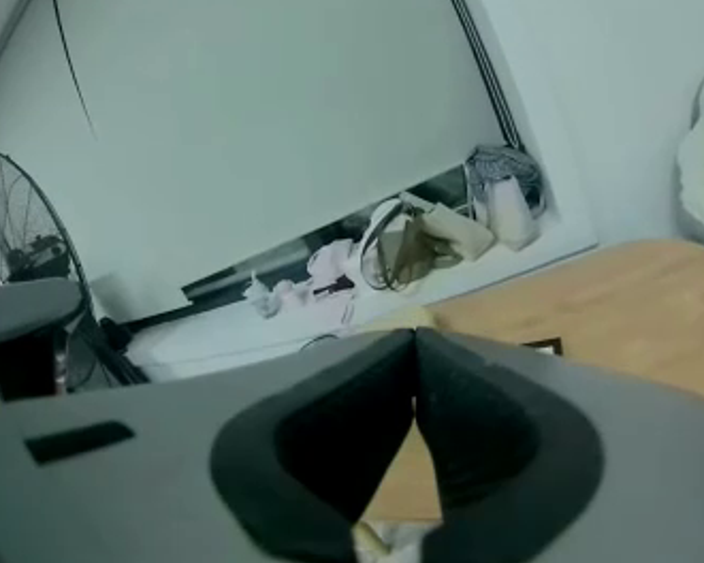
Q1. How far apart are point [470, 327] and point [393, 88] in real space, point to point? Give it in inches. Number only.
A1. 31.9

Q2. How far would I have to move to get from point [549, 229] to point [244, 156] in a straight line? Give it in inches. Number only.
A2. 45.4

Q3. Is point [549, 229] located more distant from the camera compared to point [329, 295]? Yes or no?
A3. no

Q4. Compare point [244, 156] with point [237, 235]: which one is closer to the camera?
A4. point [244, 156]

